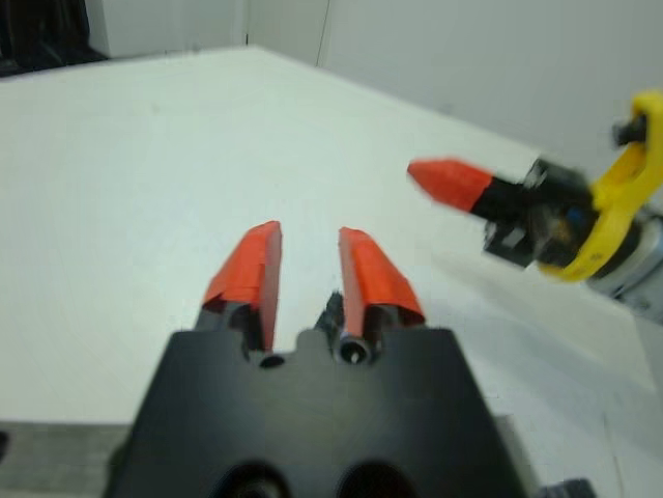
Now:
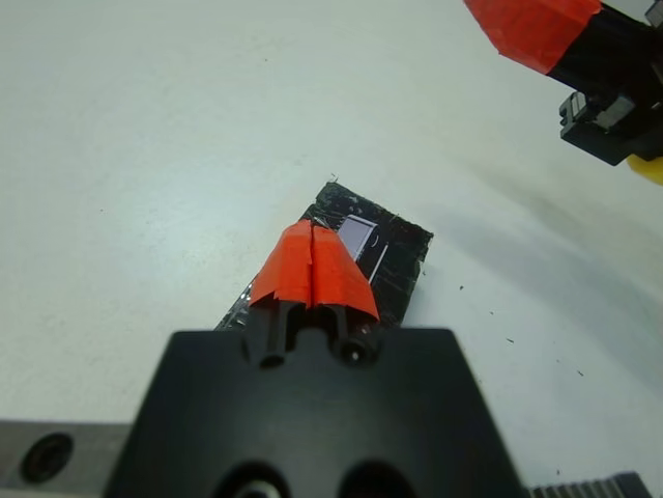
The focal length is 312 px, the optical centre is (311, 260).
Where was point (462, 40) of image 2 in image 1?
hidden
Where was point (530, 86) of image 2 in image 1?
hidden
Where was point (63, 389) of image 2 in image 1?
hidden
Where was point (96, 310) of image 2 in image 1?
hidden
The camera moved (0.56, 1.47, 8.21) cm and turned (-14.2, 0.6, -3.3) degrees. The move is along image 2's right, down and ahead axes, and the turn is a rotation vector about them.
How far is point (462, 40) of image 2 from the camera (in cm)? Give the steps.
Same point in image 1: hidden, so can't triangulate
Depth ≈ 39.9 cm
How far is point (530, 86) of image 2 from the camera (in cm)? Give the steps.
Same point in image 1: hidden, so can't triangulate
Depth ≈ 36.4 cm
